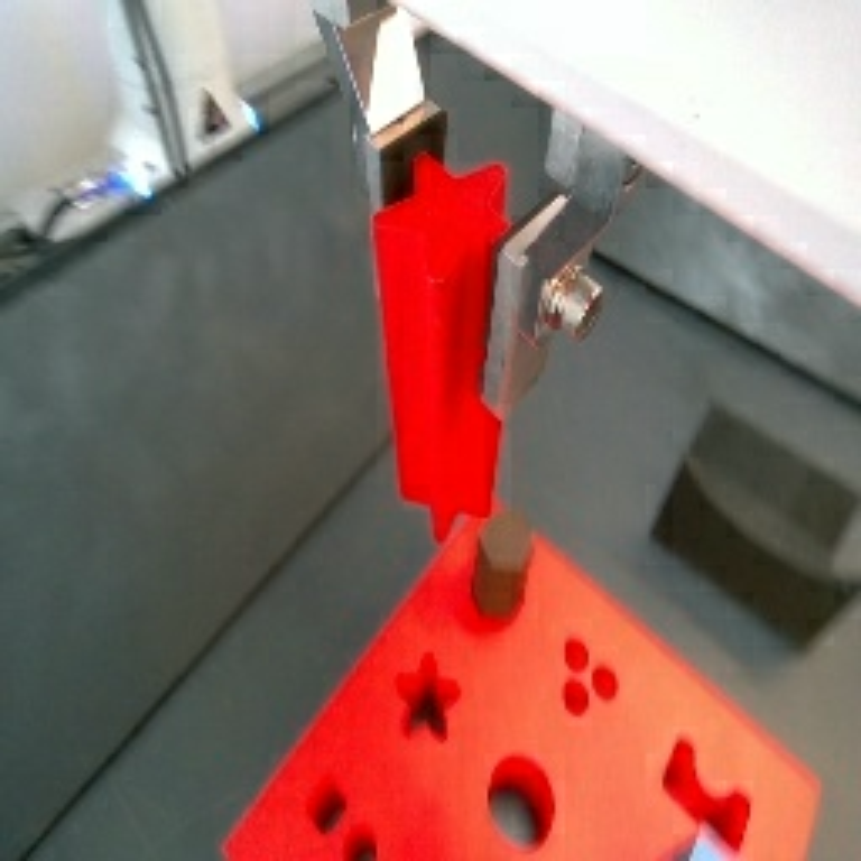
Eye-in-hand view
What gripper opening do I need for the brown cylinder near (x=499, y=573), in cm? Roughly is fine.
3 cm

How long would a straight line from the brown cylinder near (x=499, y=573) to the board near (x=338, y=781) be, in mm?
124 mm

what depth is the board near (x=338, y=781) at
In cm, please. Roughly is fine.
29 cm

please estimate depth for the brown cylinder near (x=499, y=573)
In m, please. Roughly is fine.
0.30 m

